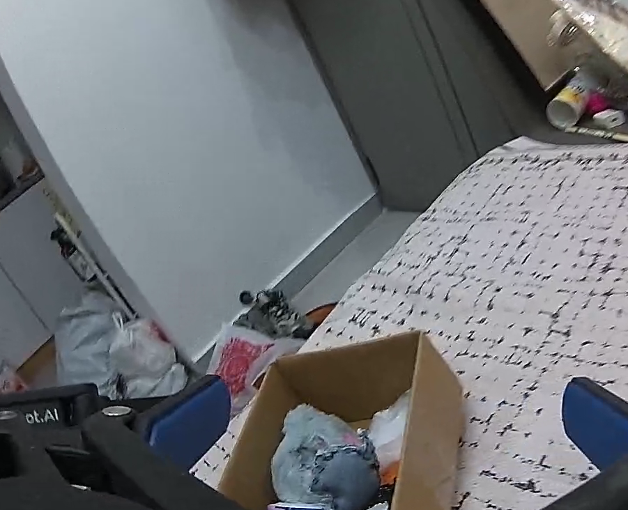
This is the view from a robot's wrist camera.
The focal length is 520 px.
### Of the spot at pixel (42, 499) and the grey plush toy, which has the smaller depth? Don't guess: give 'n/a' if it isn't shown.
spot at pixel (42, 499)

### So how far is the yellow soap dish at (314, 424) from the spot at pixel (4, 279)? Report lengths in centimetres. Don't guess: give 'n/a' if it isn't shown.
n/a

